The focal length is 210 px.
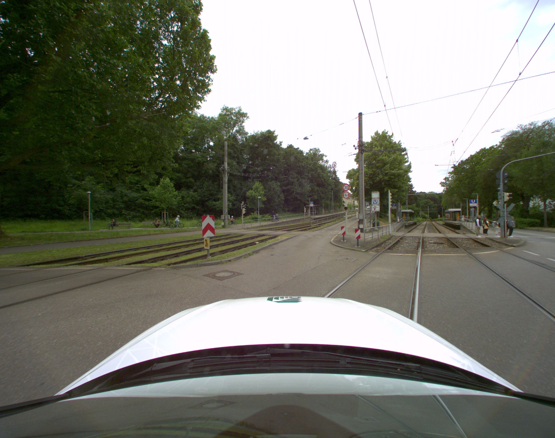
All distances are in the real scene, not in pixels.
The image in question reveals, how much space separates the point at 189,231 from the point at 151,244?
8915 mm

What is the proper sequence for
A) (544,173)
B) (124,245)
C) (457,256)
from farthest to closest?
(544,173)
(124,245)
(457,256)

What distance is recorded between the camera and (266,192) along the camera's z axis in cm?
4059

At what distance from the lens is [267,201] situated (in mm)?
41123

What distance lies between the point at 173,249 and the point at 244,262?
6.62 m

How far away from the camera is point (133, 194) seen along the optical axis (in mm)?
32897

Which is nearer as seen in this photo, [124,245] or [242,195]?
[124,245]

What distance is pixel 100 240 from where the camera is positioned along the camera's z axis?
46.7 feet

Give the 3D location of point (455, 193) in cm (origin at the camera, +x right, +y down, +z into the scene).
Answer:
(6227, -866, 7434)

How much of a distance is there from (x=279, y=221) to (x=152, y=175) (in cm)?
2021

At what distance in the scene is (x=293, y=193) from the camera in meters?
45.9

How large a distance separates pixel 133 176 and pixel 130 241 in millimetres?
28025

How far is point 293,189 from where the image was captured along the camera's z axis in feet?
148

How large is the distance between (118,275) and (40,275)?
2.10 m

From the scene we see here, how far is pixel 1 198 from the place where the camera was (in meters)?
12.7

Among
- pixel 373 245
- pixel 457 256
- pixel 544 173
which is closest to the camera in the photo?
pixel 457 256

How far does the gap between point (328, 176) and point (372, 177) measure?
3540 cm

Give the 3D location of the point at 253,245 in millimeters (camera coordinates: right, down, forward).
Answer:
(-1491, 1468, 10984)

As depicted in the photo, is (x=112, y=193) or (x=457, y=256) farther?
(x=112, y=193)

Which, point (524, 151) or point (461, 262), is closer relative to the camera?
point (461, 262)

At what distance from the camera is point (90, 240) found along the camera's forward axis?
45.6ft

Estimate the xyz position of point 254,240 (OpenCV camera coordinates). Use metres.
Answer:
(-1.97, 1.61, 15.07)

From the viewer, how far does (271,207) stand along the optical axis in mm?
41161
